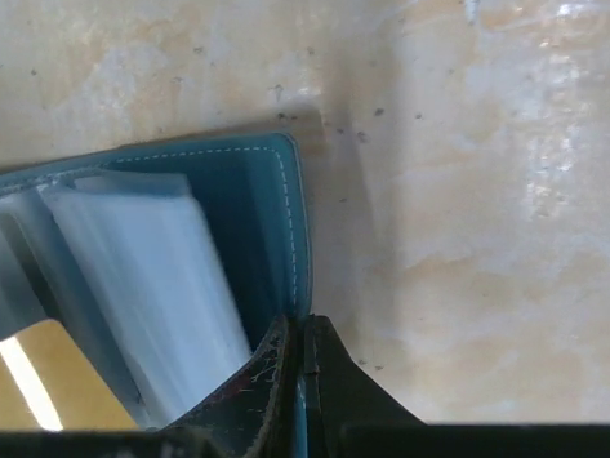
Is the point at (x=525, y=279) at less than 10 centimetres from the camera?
No.

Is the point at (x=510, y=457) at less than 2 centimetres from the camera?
No.

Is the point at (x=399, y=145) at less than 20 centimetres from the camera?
Yes.

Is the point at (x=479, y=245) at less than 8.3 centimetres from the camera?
No.

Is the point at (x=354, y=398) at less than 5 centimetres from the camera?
No.

